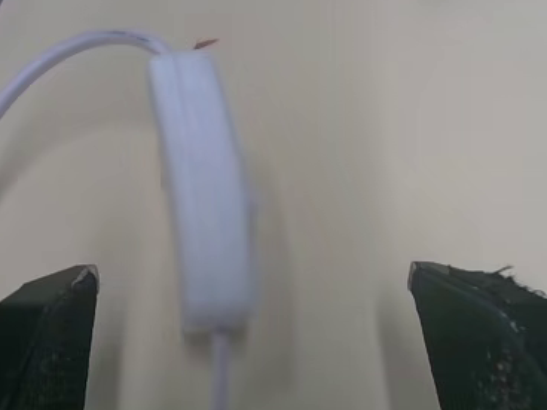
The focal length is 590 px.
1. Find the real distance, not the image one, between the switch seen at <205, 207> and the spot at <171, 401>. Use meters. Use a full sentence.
Going straight from the switch seen at <205, 207> to the spot at <171, 401> covers 0.047 m.
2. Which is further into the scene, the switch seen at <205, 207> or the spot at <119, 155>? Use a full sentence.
Seen from the camera, of the switch seen at <205, 207> and the spot at <119, 155> the further one is the spot at <119, 155>.
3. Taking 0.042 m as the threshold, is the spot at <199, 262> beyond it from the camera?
yes
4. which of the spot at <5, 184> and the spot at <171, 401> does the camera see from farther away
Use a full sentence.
Seen from the camera, of the spot at <5, 184> and the spot at <171, 401> the further one is the spot at <5, 184>.
